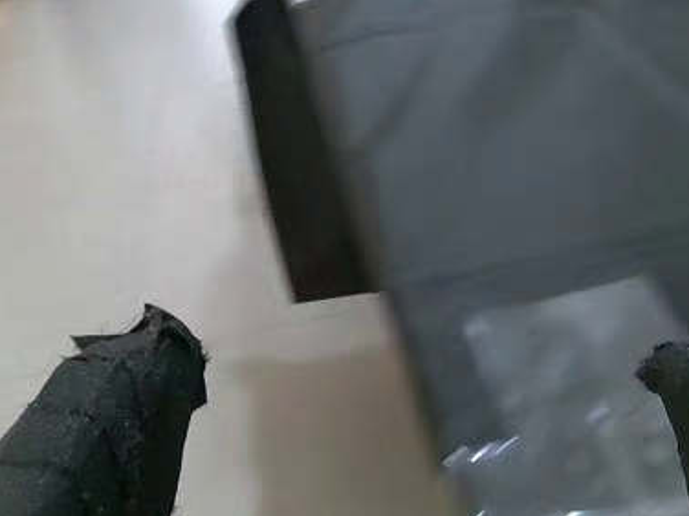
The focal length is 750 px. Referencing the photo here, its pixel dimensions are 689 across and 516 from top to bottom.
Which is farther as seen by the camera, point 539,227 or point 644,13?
point 644,13

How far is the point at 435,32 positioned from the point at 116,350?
0.349 m

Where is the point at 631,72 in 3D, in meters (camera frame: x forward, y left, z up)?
(0.343, -0.134, 0.087)

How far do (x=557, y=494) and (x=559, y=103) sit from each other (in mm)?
204

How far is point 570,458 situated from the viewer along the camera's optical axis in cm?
18.1

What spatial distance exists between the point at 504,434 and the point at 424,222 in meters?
0.100

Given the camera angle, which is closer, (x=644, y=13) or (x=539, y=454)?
(x=539, y=454)

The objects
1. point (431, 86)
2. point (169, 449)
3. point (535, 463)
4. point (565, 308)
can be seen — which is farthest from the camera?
point (431, 86)

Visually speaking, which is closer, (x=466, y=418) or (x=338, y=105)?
(x=466, y=418)

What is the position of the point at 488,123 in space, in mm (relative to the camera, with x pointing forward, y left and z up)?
(321, -62, 58)

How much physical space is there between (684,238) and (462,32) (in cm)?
19.8

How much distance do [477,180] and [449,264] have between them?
2.07 inches

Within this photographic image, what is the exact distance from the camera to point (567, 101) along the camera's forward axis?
0.328 m

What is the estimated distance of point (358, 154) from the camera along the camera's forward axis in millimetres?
316

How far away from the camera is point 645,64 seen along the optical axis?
34.8cm

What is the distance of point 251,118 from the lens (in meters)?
0.879

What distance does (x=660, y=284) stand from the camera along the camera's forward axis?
0.229 meters

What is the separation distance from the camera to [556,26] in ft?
1.284

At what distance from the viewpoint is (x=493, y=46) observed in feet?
1.245

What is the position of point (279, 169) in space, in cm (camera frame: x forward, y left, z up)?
(91.8, 7.9, 10.7)

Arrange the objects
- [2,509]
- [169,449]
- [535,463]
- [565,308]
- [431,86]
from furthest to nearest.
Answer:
[431,86]
[565,308]
[535,463]
[169,449]
[2,509]

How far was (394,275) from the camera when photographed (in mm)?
250
